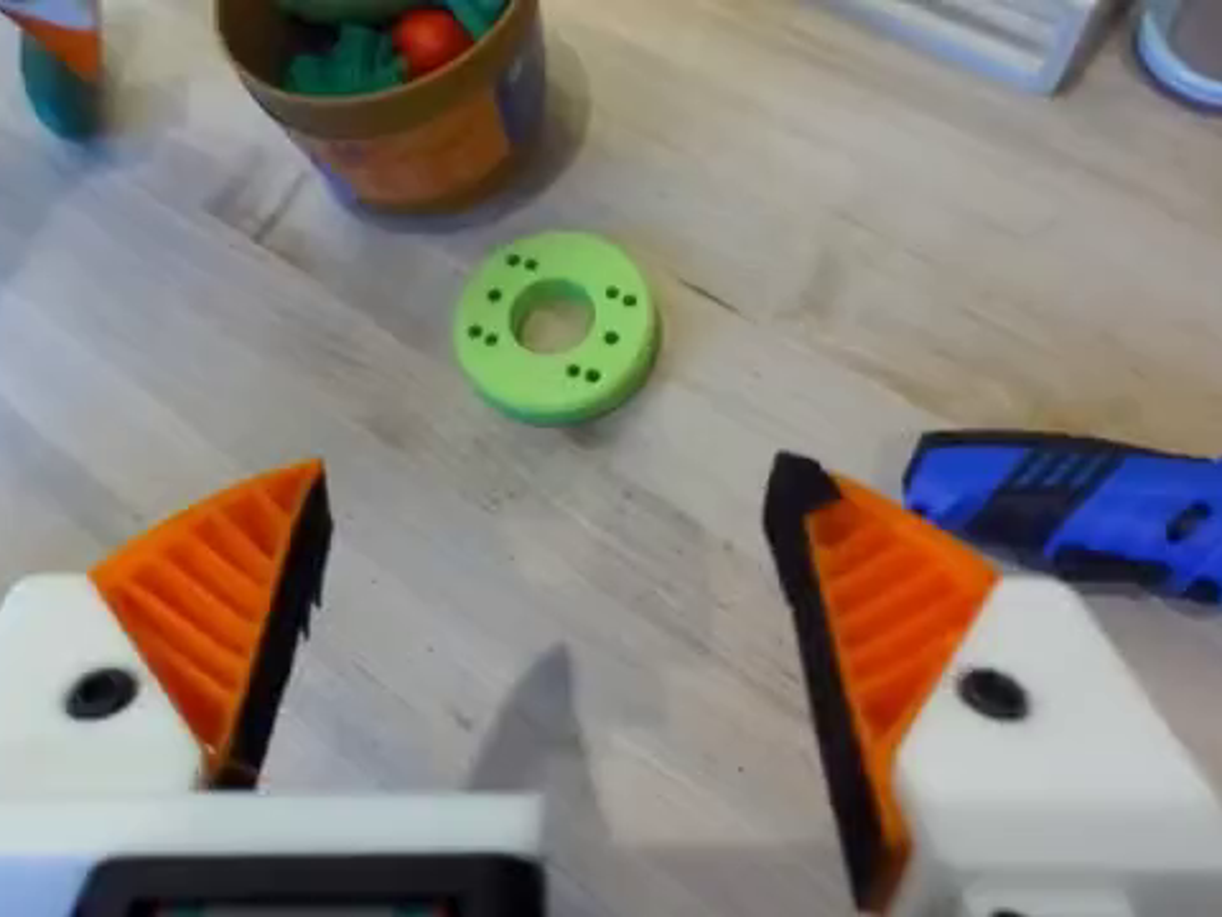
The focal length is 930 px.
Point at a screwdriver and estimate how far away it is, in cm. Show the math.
Position in the image: (1126, 520)
Edges: (1110, 585), (1131, 447)
Size in pixels = √((1131 − 1110)² + (585 − 447)²) = 140 px
Physical size ≈ 4.9 cm
Distance = focal length × physical size ÷ size in pixels = 930 × 4.9 ÷ 140 = 32.5 cm
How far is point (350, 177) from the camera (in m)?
0.418
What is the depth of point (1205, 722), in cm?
32.5
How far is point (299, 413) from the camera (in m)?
0.431
